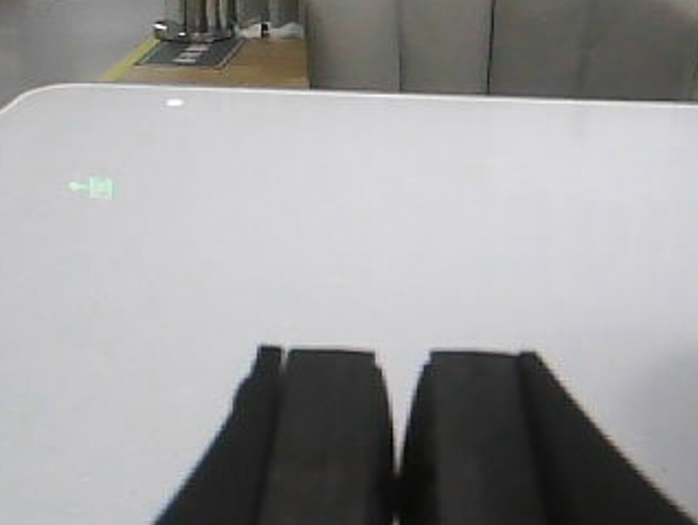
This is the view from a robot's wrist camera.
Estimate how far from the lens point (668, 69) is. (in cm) It's 123.3cm away.
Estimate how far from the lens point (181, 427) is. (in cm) It's 46.8cm away.
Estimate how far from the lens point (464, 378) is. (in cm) It's 10.4cm away.
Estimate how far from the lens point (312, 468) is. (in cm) It's 9.1cm away.
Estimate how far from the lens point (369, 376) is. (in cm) It's 10.5cm away.
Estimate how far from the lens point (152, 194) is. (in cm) It's 70.5cm away.
